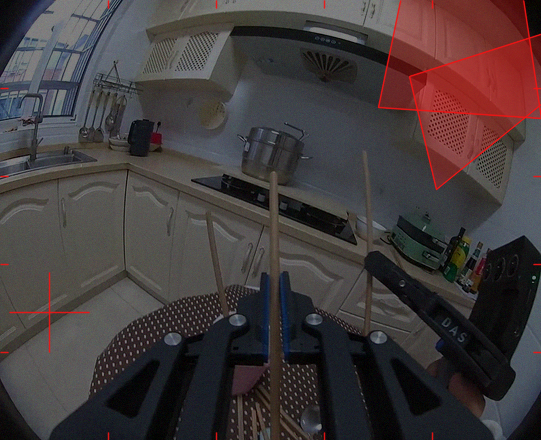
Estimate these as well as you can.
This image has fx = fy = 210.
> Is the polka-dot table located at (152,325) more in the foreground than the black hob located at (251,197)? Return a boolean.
true
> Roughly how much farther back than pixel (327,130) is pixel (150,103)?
17.2 cm
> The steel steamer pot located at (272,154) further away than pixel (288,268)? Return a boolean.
true
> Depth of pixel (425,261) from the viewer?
72.7 cm
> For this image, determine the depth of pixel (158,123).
137.3 cm
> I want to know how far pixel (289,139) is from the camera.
88.3 cm
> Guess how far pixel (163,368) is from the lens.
4.9 cm
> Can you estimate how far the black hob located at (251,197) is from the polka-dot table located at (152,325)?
67.9 cm
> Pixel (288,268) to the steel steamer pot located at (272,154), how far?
50.0 cm
